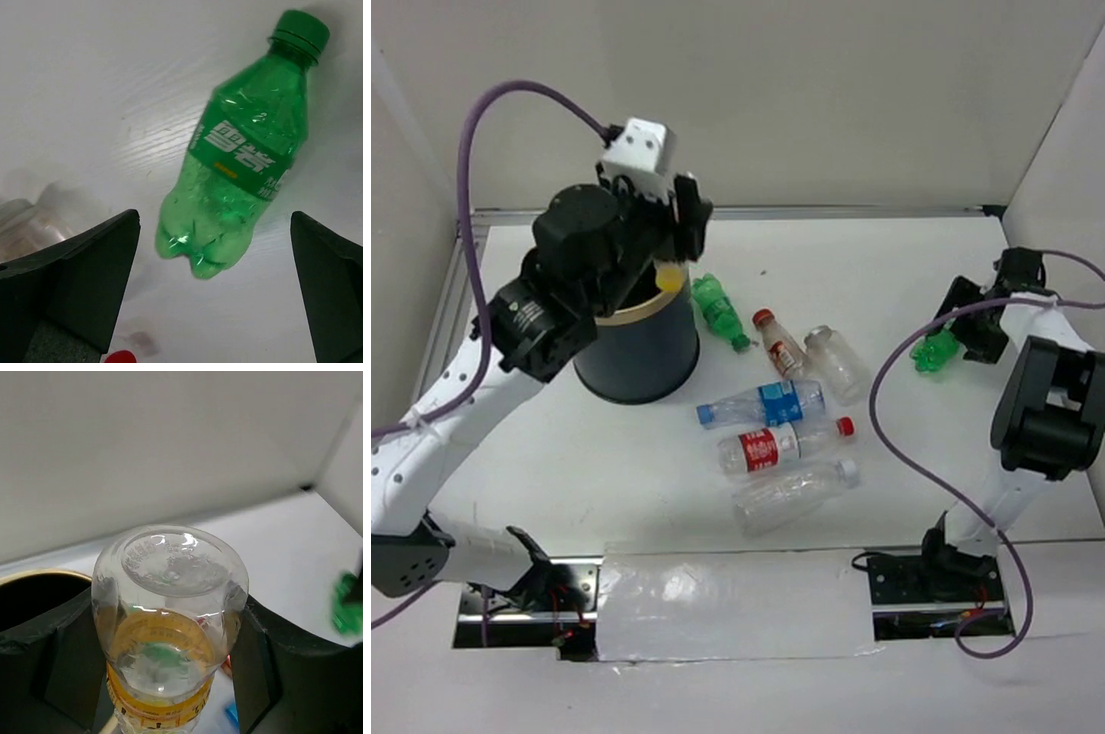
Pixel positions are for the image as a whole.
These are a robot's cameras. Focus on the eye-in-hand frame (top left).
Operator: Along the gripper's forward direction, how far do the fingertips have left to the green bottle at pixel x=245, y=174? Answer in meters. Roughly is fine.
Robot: Still 0.02 meters.
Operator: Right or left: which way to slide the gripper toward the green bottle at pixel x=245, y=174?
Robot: Looks like right.
